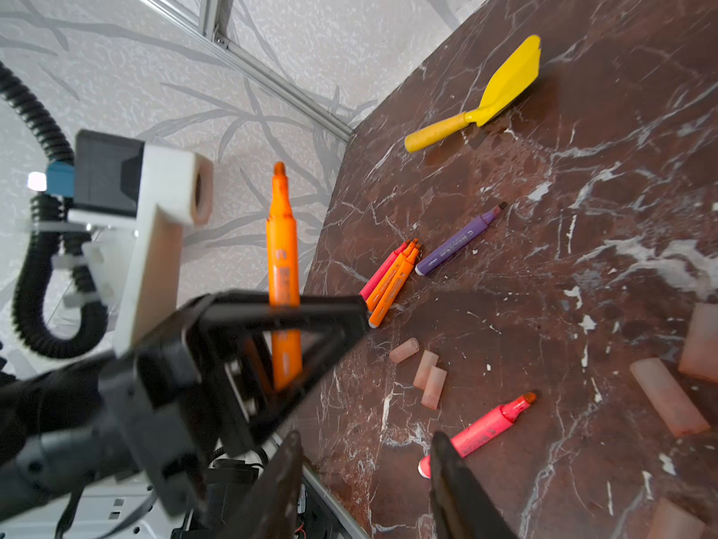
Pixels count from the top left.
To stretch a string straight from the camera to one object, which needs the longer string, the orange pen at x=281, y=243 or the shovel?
the shovel
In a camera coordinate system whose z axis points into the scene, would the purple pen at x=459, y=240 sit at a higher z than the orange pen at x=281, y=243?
yes
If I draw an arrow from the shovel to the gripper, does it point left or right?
left
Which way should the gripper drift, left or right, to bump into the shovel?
right
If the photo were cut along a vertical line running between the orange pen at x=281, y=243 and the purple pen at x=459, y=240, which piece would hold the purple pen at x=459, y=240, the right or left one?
right
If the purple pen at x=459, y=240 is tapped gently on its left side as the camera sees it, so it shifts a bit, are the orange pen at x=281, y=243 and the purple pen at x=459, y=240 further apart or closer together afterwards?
further apart
